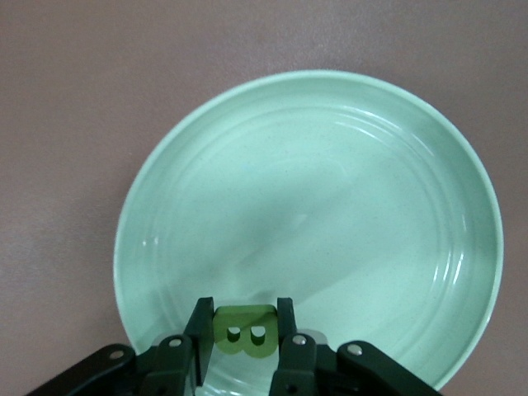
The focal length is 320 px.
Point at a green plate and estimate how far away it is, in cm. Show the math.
Pixel: (329, 181)
Opposite edges: (127, 197), (503, 245)
Apparent size = sqrt((503 - 127)**2 + (245 - 197)**2) = 379 px
Physical size ~ 18.9 cm
Distance = focal length * physical size / apparent size = 320 * 18.9 / 379 = 16.0 cm
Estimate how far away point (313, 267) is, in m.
0.184
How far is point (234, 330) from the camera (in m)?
0.158
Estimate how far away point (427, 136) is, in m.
0.161
